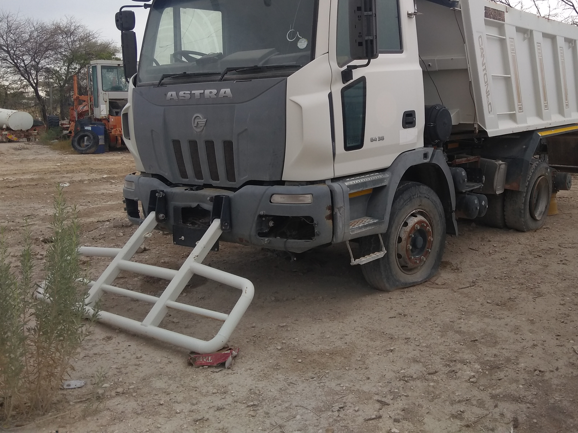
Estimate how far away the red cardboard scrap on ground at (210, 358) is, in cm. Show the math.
Endpoints: (189, 355), (236, 355)
Real span: about 29.5 cm
Apparent span = 236 - 189 = 47 px
Focal length: about 580 px
Depth = focal length * real span / apparent span = 580 * 29.5 / 47 = 364.0 cm
